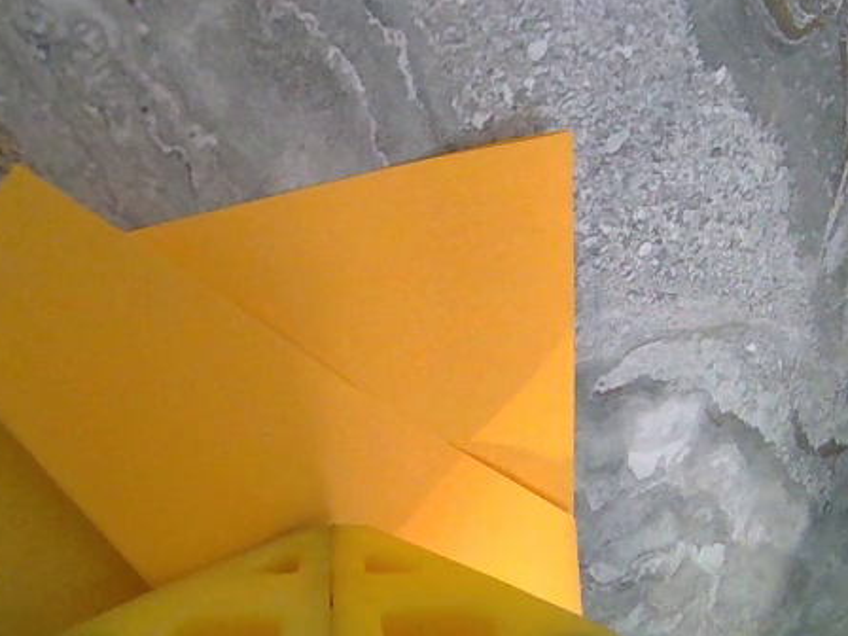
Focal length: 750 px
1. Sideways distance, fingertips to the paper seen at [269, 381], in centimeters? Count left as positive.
+0.6
